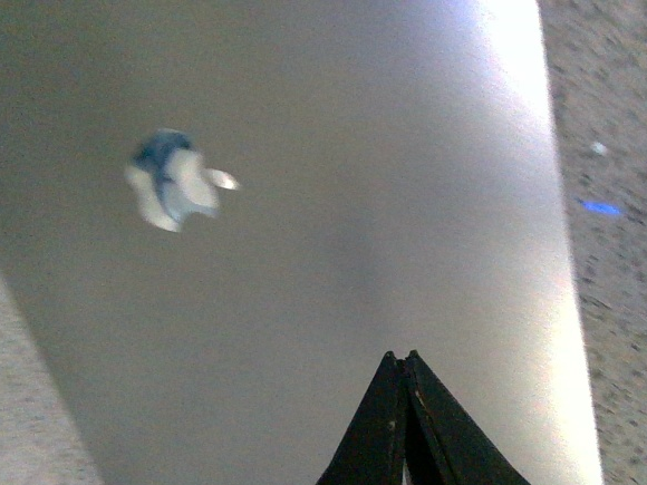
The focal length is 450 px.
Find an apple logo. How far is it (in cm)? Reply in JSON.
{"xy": [172, 182], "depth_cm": 14.4}
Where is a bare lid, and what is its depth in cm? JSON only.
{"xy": [334, 256], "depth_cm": 13.5}
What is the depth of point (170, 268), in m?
0.155
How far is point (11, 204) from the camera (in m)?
0.171
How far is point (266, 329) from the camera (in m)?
0.152
